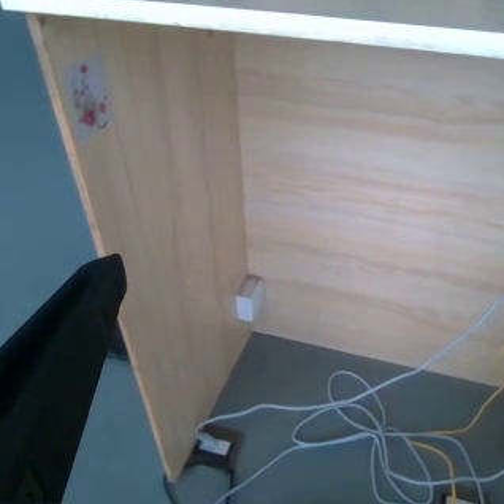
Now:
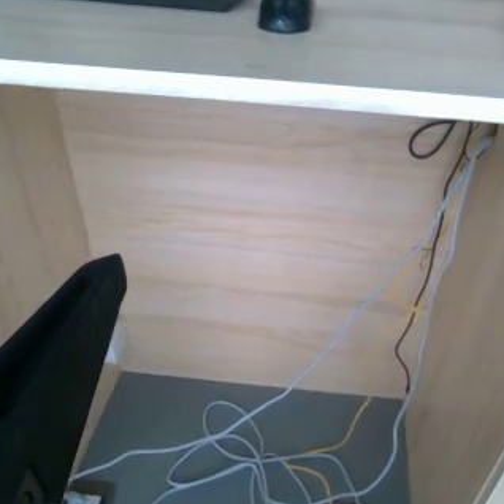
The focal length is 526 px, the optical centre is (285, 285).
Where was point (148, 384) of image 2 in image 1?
[277, 346]
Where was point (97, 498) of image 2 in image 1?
[227, 443]
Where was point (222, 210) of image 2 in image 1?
[379, 181]
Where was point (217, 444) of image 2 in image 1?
[341, 411]
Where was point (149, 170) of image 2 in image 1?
[314, 137]
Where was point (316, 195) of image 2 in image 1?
[479, 173]
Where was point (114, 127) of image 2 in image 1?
[288, 94]
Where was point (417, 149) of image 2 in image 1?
out of view
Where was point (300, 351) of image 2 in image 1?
[432, 331]
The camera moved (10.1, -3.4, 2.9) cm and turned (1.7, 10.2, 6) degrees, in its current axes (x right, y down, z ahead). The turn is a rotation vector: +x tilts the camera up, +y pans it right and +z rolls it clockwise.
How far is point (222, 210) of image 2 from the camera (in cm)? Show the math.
Match in image 1: (379, 181)
Lens distortion: small
Without the rotation = (379, 181) rotated by (-1.7, -10.2, -6) degrees = (274, 194)
Shift in x = 274 − 222 = 52 px
Pixels from centre = 274 − 285 = -11 px
Depth = (focal length × move right − pixels from centre × move ahead) ÷ shift = (526 × 10.1 − (-11) × 2.9) ÷ 52 = (5312.6 − (-31.9)) ÷ 52 = 5344.5 ÷ 52 = 102.8 cm
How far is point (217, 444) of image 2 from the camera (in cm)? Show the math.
Match in image 1: (341, 411)
Lens distortion: small
Without the rotation = (341, 411) rotated by (-1.7, -10.2, -6) degrees = (261, 425)
Shift in x = 261 − 217 = 44 px
Pixels from centre = 261 − 285 = -24 px
Depth = (focal length × move right − pixels from centre × move ahead) ÷ shift = (526 × 10.1 − (-24) × 2.9) ÷ 44 = (5312.6 − (-69.6)) ÷ 44 = 5382.2 ÷ 44 = 122.3 cm
